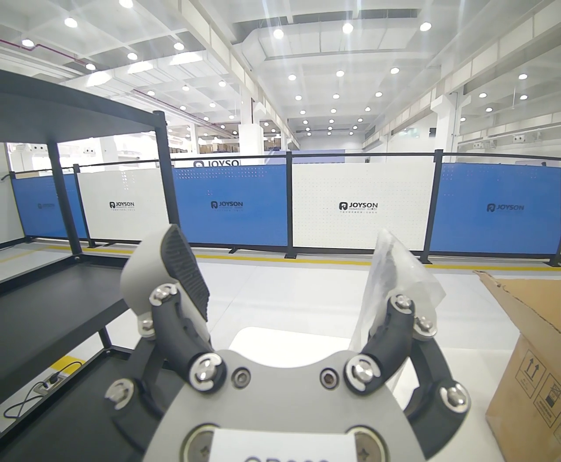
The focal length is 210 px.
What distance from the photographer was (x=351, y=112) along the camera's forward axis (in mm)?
6572

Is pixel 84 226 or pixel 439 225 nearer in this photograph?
pixel 439 225

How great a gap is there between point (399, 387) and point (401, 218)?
2129 millimetres

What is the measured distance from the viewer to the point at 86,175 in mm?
2548

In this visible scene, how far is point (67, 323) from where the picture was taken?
11.75 inches

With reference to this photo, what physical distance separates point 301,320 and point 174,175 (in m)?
2.135

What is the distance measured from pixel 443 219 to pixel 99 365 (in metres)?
2.730

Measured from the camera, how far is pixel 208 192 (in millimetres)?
2416

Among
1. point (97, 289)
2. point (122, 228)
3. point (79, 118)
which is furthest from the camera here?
point (122, 228)

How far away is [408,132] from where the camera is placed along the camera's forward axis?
6498mm

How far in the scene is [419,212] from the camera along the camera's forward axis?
2.136 m

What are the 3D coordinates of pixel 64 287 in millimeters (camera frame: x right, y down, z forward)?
(-475, 122, 418)

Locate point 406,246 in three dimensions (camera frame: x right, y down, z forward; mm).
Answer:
(1307, 167, 2248)

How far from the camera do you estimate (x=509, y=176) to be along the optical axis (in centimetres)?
189.2

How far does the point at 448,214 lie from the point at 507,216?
0.614m

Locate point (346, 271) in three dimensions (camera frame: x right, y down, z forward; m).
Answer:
(0.600, 0.412, 2.091)

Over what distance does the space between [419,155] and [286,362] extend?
2481 mm

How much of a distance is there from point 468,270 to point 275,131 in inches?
248.35

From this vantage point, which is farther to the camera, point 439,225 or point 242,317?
point 439,225

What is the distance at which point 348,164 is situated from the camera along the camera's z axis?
2.122 metres

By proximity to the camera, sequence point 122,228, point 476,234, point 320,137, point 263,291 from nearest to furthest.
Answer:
point 263,291 < point 476,234 < point 122,228 < point 320,137

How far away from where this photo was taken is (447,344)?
116.8cm

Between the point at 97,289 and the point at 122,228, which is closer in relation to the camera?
the point at 97,289
